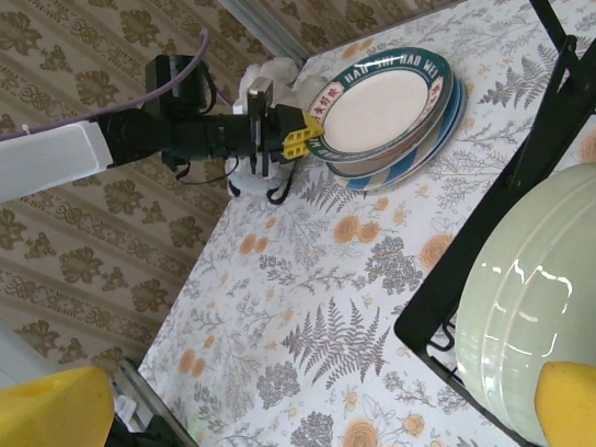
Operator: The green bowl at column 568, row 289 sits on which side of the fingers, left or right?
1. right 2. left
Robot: 1
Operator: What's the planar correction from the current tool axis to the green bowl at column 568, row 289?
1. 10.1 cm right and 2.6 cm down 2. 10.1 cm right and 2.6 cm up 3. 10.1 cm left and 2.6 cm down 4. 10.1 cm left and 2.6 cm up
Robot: 1
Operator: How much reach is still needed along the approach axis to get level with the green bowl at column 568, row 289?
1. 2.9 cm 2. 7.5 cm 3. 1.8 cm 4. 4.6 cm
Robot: 2
